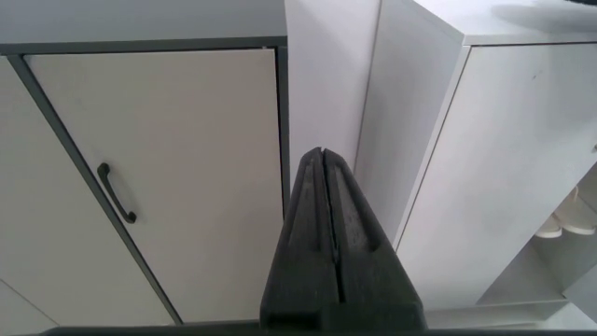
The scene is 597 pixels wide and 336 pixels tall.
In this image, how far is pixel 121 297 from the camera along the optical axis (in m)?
0.586

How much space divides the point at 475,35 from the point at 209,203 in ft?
1.147

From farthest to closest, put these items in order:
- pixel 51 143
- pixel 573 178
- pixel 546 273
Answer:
1. pixel 546 273
2. pixel 573 178
3. pixel 51 143

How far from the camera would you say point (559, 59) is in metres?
0.297

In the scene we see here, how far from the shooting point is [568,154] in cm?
39.1

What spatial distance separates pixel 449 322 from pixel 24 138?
3.078 feet

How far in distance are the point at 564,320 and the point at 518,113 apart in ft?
2.610

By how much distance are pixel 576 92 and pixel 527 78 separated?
0.219ft

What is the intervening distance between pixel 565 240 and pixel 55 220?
1.019 m

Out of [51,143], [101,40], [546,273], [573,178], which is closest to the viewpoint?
[101,40]

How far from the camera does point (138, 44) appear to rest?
27.4cm

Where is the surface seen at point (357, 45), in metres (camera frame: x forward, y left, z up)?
(0.552, -0.112, 0.229)

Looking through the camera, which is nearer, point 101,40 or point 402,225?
point 101,40

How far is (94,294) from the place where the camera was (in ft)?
1.903

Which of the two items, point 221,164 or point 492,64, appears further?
point 221,164

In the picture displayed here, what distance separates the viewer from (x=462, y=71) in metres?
0.306

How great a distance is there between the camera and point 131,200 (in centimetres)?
40.7

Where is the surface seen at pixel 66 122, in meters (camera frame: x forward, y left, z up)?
(0.327, 0.241, 0.054)

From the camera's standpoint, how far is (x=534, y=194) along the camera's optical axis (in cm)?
44.3

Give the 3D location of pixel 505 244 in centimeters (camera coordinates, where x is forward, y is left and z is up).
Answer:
(53.3, -36.5, -12.2)

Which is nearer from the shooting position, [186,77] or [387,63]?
[186,77]

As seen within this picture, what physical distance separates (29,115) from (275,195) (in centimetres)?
27.7

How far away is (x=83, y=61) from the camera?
0.284 m
